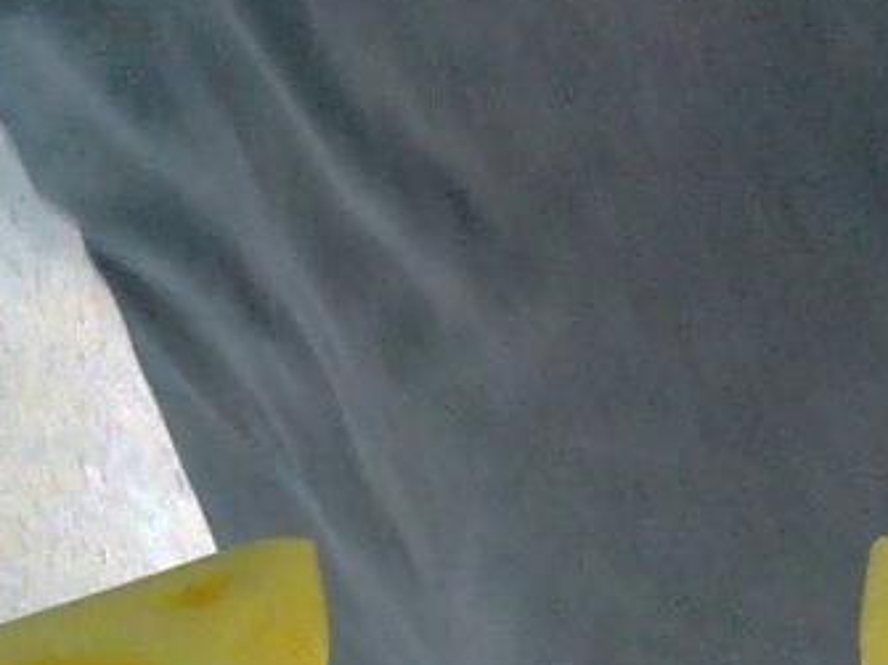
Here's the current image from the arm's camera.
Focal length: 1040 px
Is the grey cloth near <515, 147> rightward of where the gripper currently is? no
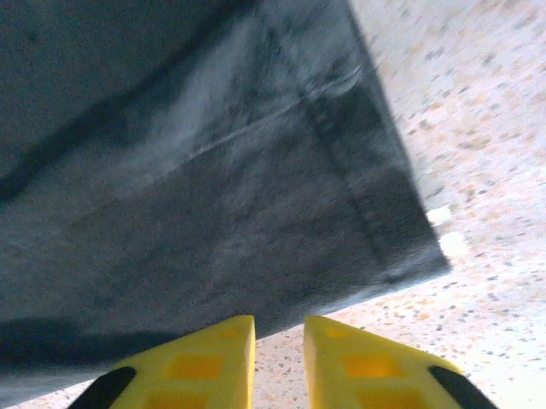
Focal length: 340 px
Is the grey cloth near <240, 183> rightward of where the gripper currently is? no
